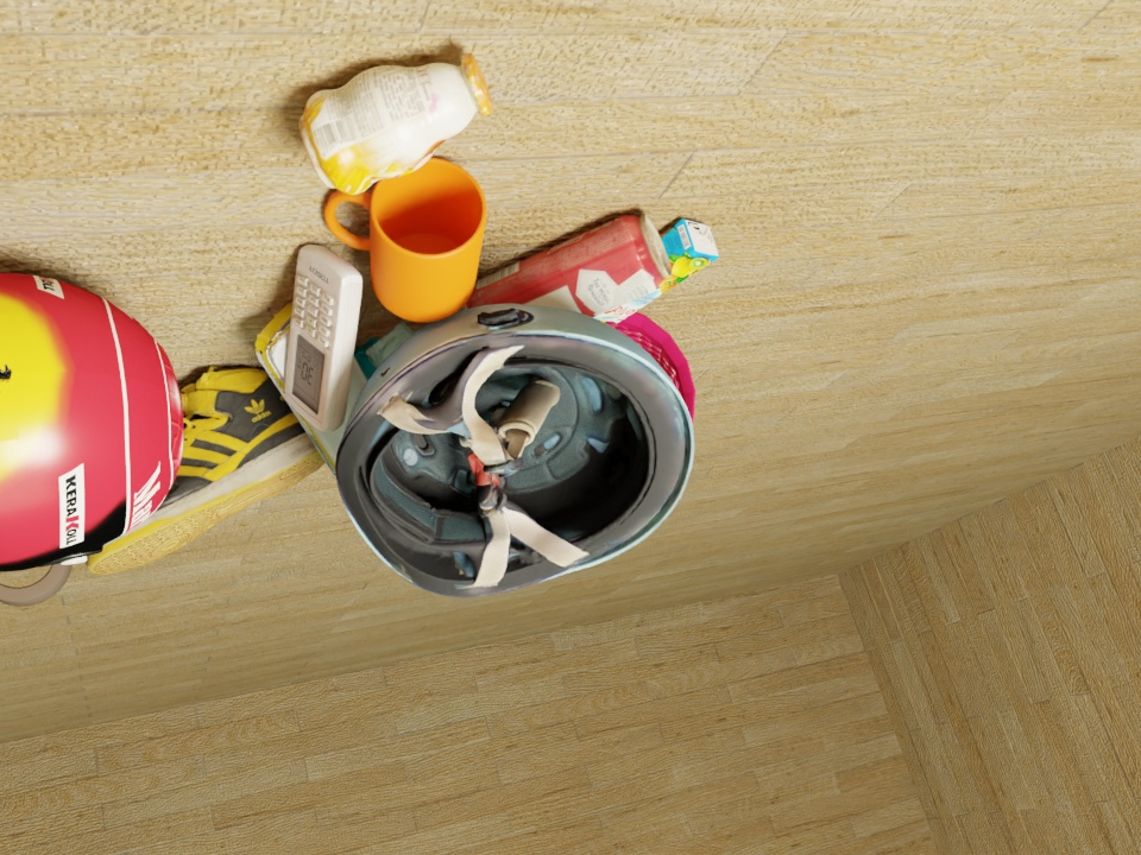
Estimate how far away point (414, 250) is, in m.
0.72
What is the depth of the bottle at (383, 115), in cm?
63.5
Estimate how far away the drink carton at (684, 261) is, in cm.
94.5
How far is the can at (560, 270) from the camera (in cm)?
89.4
